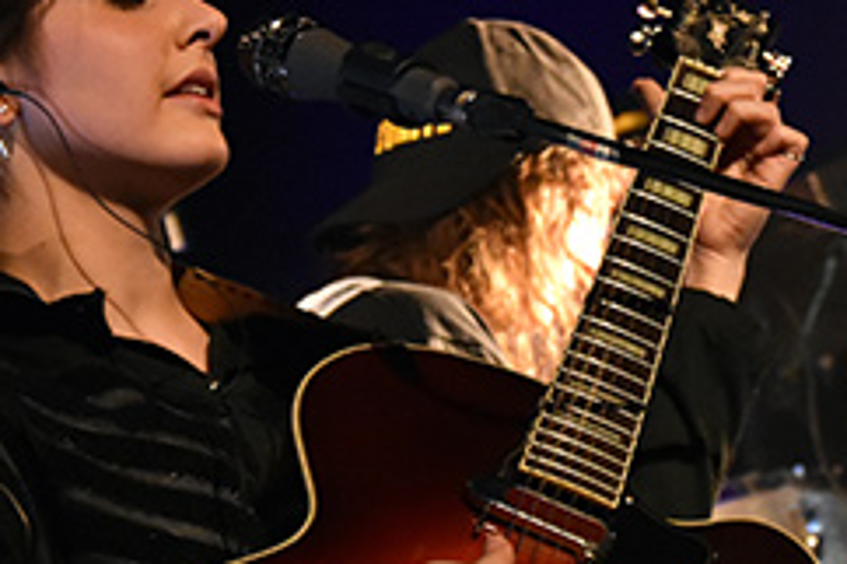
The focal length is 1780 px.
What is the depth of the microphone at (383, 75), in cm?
214.5
